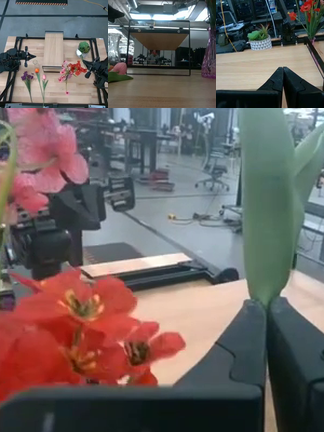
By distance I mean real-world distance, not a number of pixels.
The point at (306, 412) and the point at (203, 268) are 86cm apart.
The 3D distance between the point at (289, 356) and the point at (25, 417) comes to 5cm.
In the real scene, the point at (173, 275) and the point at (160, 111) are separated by 440cm, point to point.
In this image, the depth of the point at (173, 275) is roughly 87cm.
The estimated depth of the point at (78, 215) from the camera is 52cm.
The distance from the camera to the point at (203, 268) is 92cm.
